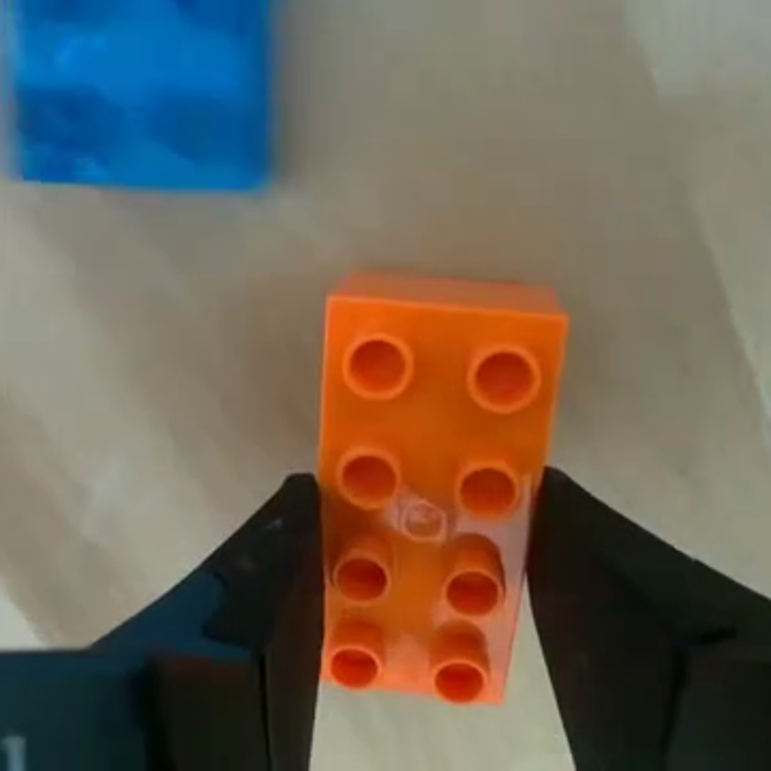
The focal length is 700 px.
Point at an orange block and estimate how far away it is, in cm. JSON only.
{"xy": [442, 345], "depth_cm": 8.9}
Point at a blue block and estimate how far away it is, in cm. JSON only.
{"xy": [138, 73], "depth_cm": 8.7}
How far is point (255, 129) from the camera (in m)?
0.091
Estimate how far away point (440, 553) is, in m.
0.098
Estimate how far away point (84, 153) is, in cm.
9.0
